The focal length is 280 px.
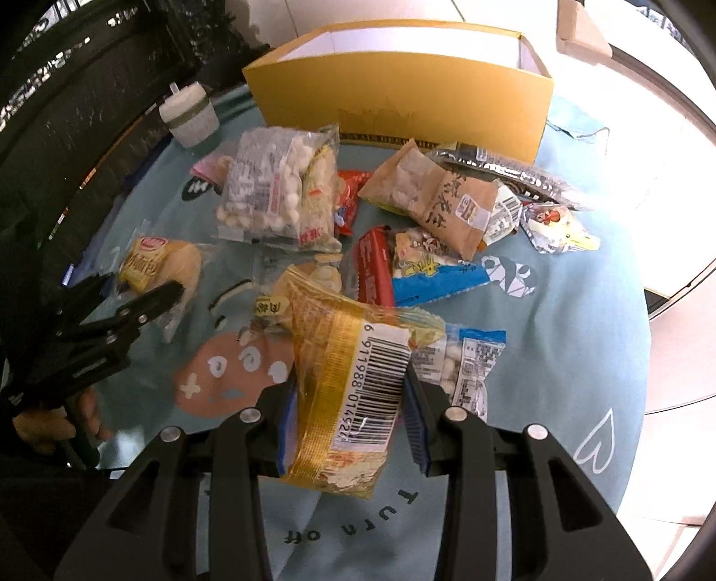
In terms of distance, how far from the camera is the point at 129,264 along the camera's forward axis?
0.163m

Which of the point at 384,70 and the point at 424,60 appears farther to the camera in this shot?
the point at 384,70

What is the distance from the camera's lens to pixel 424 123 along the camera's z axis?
0.772 feet

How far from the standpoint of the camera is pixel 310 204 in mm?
205

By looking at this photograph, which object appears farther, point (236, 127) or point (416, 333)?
point (236, 127)

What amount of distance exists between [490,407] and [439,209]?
14.2cm

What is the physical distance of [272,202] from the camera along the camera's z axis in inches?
7.97

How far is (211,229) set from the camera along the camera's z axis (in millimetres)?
280

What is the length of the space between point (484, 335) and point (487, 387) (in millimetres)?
35

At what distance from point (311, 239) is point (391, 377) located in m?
0.133

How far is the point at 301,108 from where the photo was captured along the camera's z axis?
26.8 centimetres

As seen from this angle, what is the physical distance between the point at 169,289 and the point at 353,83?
9.62 inches

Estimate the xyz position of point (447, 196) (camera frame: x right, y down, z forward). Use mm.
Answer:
(65, -68, 187)

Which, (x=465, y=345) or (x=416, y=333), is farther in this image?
(x=465, y=345)

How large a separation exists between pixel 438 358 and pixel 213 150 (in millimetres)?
456

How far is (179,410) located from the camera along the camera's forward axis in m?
0.190

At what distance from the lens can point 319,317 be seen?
0.357 feet

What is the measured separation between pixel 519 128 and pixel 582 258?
0.130 metres

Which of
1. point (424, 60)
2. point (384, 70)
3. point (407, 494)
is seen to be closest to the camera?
point (407, 494)

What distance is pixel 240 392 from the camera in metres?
0.194

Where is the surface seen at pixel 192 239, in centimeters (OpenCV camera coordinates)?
(-19.3, -6.0, 28.1)

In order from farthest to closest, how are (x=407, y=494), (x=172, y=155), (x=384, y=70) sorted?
(x=172, y=155)
(x=384, y=70)
(x=407, y=494)

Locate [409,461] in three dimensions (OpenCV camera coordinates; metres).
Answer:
(0.033, 0.109, 0.151)
